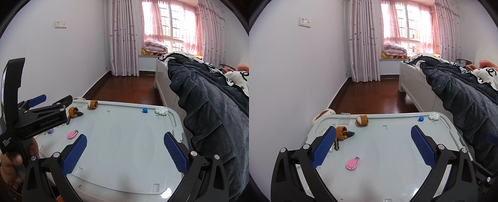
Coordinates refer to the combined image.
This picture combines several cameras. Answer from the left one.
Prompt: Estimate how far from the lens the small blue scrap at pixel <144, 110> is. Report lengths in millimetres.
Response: Maybe 422 millimetres.

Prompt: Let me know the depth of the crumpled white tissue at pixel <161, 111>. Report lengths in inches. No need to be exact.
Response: Looks like 16 inches.

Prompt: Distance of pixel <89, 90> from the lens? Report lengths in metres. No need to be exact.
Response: It's 1.31 metres away.

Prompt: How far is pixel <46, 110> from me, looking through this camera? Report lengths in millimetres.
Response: It's about 107 millimetres away.

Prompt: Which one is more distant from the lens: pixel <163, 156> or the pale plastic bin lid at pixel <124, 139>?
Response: The more distant is the pale plastic bin lid at pixel <124, 139>.

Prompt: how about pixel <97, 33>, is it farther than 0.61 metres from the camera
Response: Yes.

